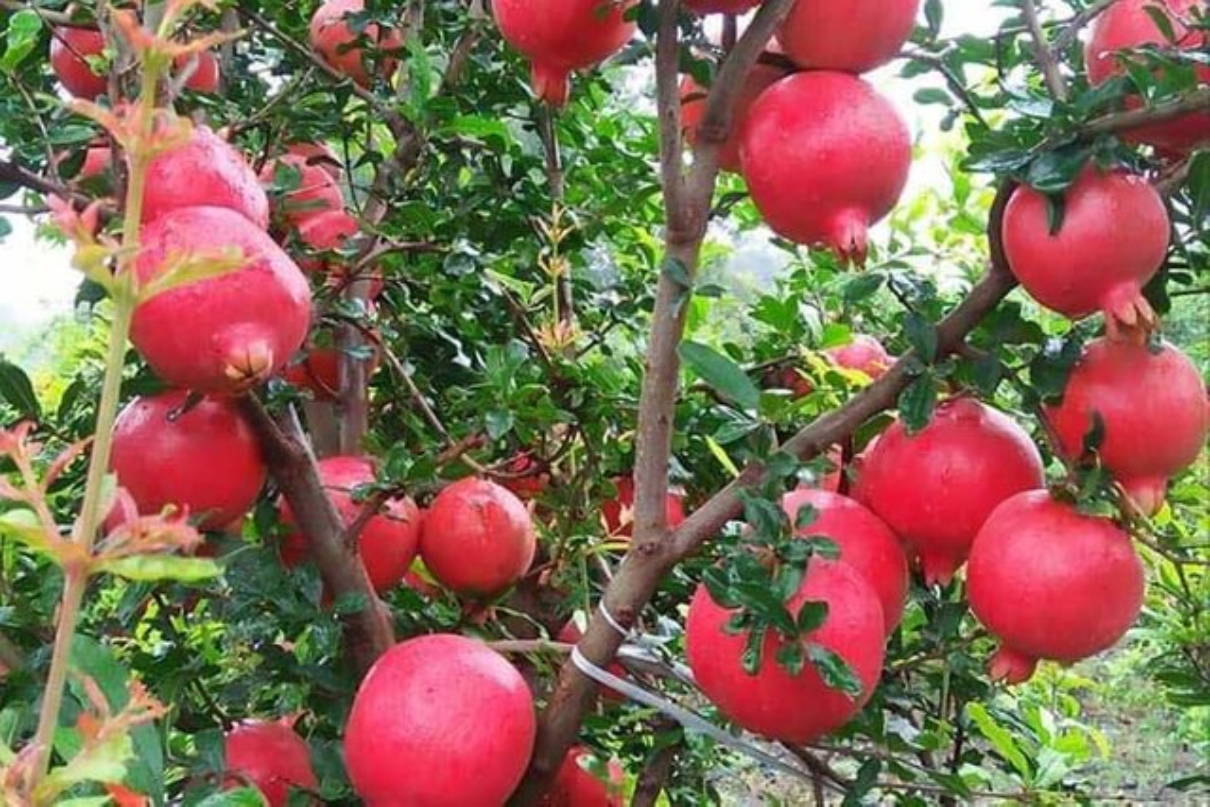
What's the distance to the green leaf at (161, 567) from the camera position? (in metres) -> 0.676
How far off is the red pomegranate at (774, 681) from the green leaf at (161, 567)? (in metres) -> 0.426
Camera distance of the red pomegranate at (774, 681)? (in metres) -> 1.028
What's the distance to the spot at pixel (1093, 365) from the camera position? (in metres) -> 1.029
At what distance from the camera does the spot at pixel (810, 116) appear? (in metres) -> 1.012
Is the spot at pixel (776, 178) nearer than 2.1 m to the camera or not? Answer yes or no. -> yes
I want to know how far the spot at pixel (866, 605) is from the camera. (in metres) -> 1.036
